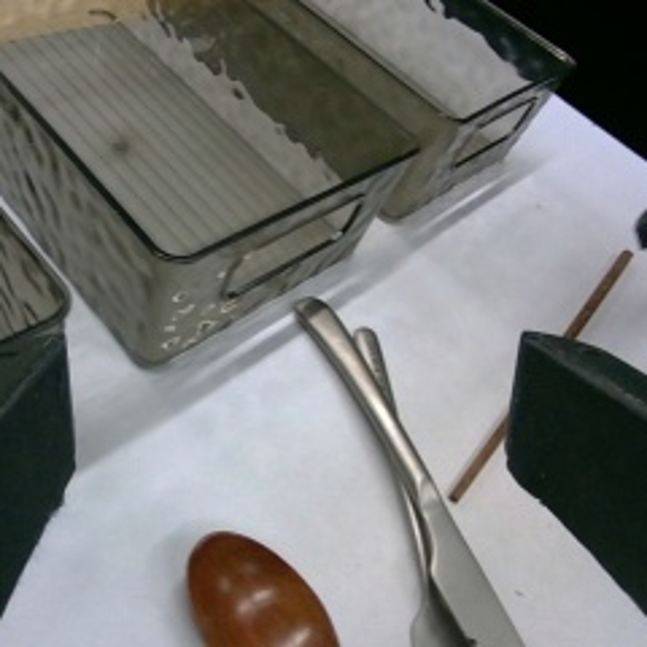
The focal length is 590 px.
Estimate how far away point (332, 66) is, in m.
0.329
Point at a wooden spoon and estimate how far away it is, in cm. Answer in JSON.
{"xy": [254, 602], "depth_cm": 19.8}
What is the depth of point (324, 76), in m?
0.299
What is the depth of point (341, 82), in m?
0.294
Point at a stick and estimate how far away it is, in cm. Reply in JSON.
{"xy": [615, 270], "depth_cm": 38.6}
